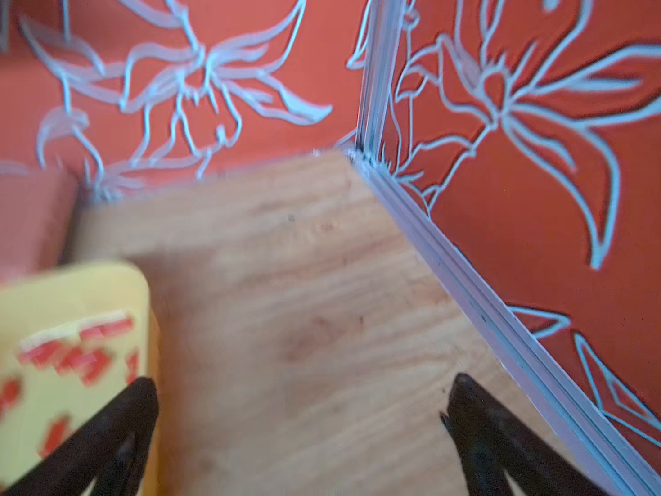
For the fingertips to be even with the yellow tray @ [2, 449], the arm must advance 0.071 m.
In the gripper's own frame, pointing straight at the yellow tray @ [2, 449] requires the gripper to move down.
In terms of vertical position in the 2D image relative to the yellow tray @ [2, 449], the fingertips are further up.
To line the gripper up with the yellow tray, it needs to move 0.235 m left.
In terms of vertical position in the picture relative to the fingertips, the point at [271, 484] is further down.
